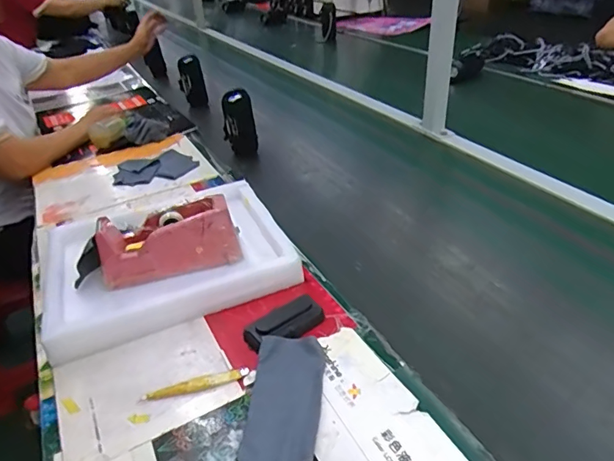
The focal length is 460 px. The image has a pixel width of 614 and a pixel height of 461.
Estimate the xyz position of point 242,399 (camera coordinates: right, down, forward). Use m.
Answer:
(-0.075, 0.196, 0.536)

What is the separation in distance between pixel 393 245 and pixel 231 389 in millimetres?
953

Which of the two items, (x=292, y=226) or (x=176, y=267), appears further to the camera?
(x=292, y=226)

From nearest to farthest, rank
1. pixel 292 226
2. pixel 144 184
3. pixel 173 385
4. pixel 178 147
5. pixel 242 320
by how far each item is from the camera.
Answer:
1. pixel 173 385
2. pixel 242 320
3. pixel 144 184
4. pixel 178 147
5. pixel 292 226

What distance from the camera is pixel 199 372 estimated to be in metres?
0.574

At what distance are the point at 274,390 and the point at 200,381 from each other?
0.090 meters

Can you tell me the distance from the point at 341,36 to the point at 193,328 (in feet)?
6.732

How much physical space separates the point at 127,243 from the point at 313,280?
0.288 metres

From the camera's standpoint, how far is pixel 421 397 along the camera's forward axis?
51.0 centimetres

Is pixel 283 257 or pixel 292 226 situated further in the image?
pixel 292 226

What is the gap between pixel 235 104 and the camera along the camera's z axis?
1.073 meters

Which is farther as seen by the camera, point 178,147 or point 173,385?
point 178,147

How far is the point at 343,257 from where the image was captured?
4.629 feet

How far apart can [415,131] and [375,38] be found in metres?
1.531

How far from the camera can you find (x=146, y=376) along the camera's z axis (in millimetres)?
584

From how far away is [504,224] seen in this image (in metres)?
1.235

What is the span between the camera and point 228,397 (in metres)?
0.538

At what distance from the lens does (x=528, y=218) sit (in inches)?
46.78

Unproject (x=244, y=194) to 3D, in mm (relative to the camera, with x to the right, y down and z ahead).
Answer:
(-117, -67, 870)

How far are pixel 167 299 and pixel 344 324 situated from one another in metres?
0.246

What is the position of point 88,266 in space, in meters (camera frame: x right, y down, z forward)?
(-0.331, 0.055, 0.699)

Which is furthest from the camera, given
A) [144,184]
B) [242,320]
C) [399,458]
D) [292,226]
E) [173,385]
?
[292,226]

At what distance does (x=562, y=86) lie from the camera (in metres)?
1.401
